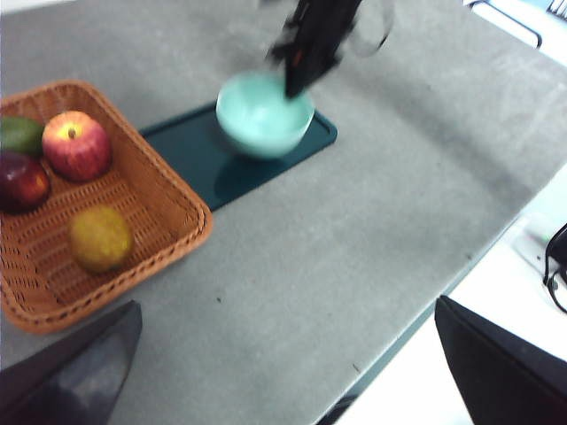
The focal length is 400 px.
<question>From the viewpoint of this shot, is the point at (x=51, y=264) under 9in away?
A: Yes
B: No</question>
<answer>B</answer>
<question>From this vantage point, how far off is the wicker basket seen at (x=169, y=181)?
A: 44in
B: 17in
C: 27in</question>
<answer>B</answer>
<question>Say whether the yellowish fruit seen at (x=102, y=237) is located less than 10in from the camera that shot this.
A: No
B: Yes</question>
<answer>A</answer>
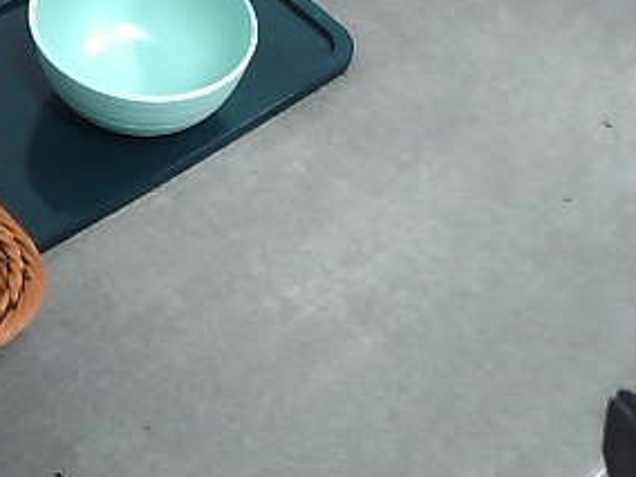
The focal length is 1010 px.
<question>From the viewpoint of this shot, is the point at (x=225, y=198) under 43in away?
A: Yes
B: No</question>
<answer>A</answer>
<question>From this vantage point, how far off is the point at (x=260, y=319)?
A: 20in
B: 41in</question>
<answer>A</answer>
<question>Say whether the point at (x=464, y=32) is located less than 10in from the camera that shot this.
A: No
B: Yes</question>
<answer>A</answer>
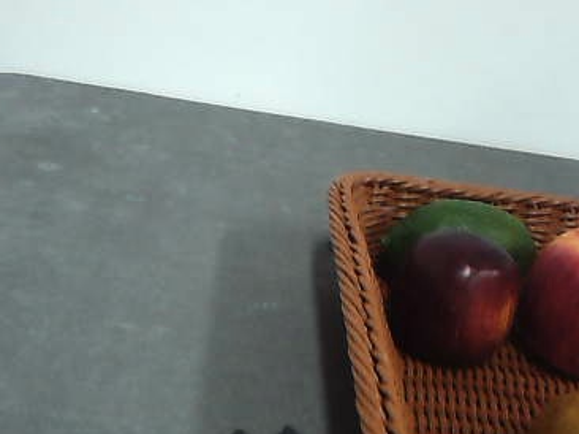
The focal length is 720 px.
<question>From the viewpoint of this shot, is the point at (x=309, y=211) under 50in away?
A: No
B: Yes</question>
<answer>B</answer>
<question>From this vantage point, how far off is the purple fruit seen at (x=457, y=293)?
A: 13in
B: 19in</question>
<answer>A</answer>
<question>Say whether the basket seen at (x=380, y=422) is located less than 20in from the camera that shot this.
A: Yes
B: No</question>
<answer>A</answer>
